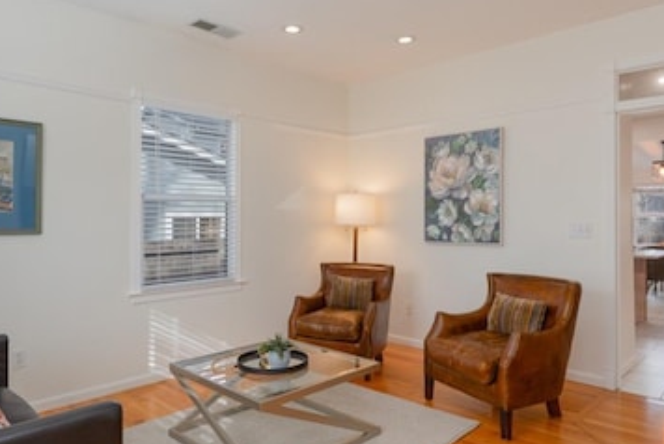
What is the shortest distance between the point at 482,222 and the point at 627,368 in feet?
5.22

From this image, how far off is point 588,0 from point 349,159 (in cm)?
270

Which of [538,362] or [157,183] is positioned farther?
[157,183]

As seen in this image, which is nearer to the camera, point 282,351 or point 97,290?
point 282,351

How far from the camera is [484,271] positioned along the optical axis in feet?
14.6

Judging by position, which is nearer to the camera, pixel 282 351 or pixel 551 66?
pixel 282 351

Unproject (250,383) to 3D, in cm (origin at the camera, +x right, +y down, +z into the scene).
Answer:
(-44, 85, 264)

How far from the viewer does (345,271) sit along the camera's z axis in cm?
452

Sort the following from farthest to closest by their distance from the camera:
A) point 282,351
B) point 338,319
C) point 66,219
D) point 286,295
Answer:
point 286,295 > point 338,319 > point 66,219 > point 282,351

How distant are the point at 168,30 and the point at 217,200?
1.42 m

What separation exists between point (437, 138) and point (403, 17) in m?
1.36

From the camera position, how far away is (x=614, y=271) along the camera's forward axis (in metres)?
3.73

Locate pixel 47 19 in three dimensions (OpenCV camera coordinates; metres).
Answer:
(-1.91, -1.36, 3.24)

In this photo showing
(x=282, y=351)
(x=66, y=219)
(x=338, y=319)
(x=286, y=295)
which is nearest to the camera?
(x=282, y=351)

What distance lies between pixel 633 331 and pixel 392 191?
7.93ft

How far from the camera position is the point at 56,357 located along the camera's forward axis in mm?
3314

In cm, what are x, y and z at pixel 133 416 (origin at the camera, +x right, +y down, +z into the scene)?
(-129, 126, 320)

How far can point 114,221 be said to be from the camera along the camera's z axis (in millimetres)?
3597

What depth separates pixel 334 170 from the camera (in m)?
5.30

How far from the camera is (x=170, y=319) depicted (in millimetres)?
3934

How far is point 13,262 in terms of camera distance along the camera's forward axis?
312 centimetres

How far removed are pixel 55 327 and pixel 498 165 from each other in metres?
3.64

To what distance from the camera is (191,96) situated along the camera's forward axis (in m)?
4.02
